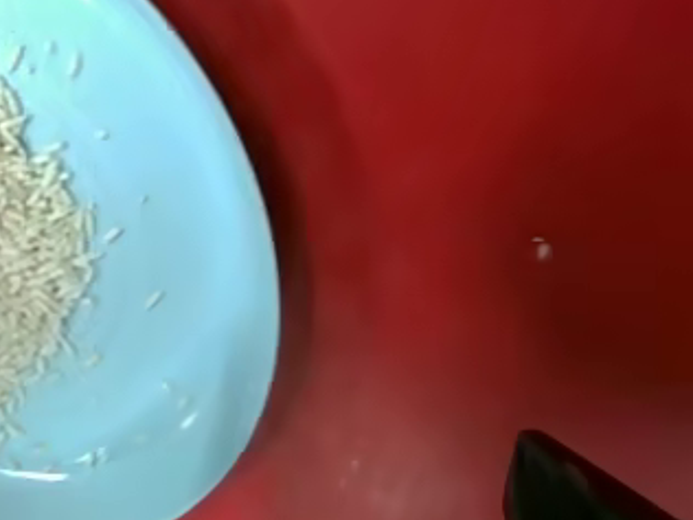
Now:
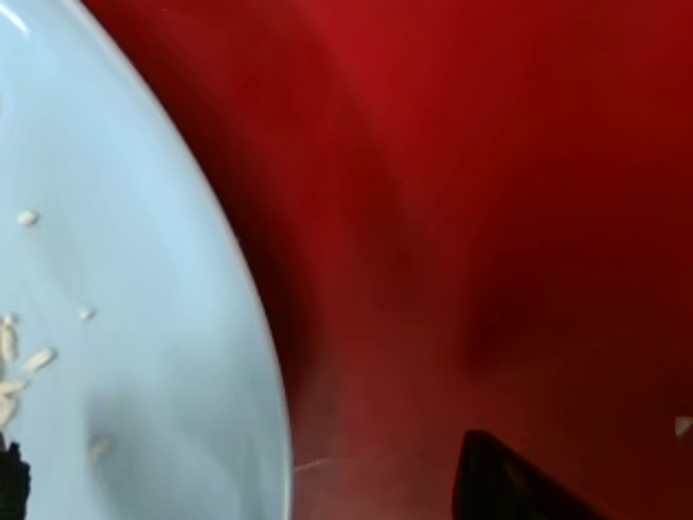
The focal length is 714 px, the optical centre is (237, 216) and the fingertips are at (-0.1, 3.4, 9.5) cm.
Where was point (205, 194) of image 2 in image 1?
[218, 109]
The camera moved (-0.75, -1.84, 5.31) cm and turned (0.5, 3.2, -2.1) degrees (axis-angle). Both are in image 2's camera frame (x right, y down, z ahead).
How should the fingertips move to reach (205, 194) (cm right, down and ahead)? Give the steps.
In image 1: (218, 109)
Lens distortion: small
Without the rotation = (218, 109) rotated by (-0.5, -3.2, 2.1) degrees = (182, 114)
Disparity in y = 114 - 194 = -80 px
Pixels from centre = 114 - 216 = -102 px
Depth = (focal length · move down - pixels from centre · move ahead) / disparity = (714 · (-1.84) - (-102) · 5.31) / (-80) = (-1313.76 - (-541.62)) / (-80) = -772.14 / (-80) = 9.7 cm
Right of the camera = (x - centre x) · depth / focal length = (205 - 237) · 9.7 / 714 = -0.4 cm
Down from the camera = (y - centre y) · depth / focal length = (194 - 216) · 9.7 / 714 = -0.3 cm
Offset = (right, down, depth) - fingertips = (-0.4, -0.3, 9.7) - (-0.1, 3.4, 9.5) = (-0.3, -3.7, 0.2) cm
Between the fingers? no
